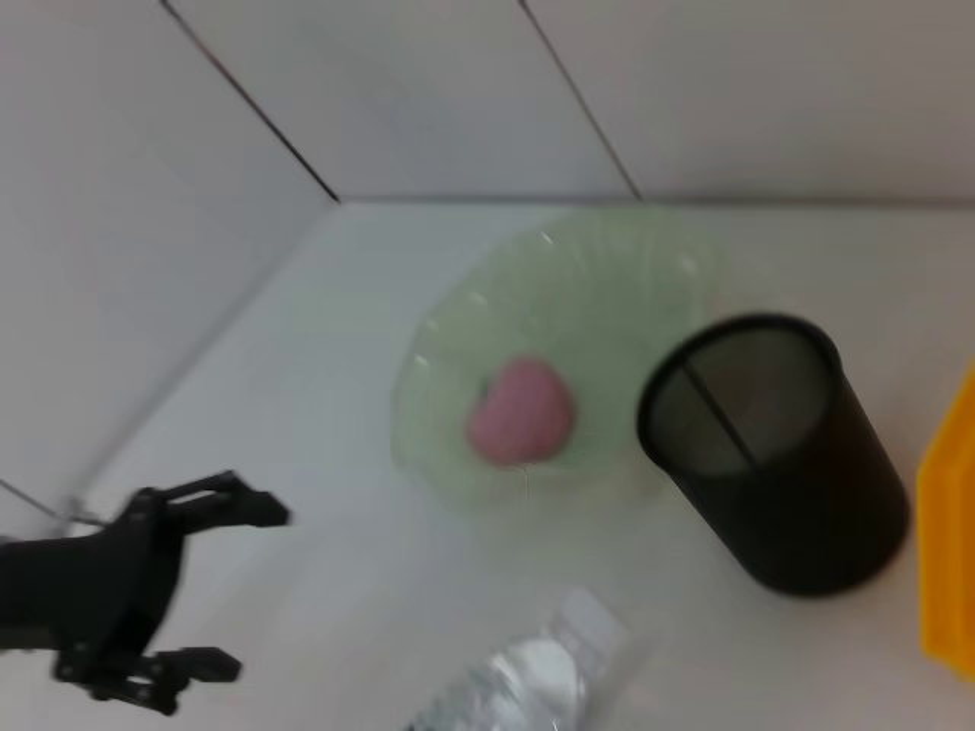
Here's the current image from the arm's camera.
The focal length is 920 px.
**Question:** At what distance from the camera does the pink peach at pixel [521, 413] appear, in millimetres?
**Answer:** That's 521 millimetres.

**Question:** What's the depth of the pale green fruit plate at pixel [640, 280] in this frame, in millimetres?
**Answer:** About 577 millimetres.

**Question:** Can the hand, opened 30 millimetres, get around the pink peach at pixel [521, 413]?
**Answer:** No

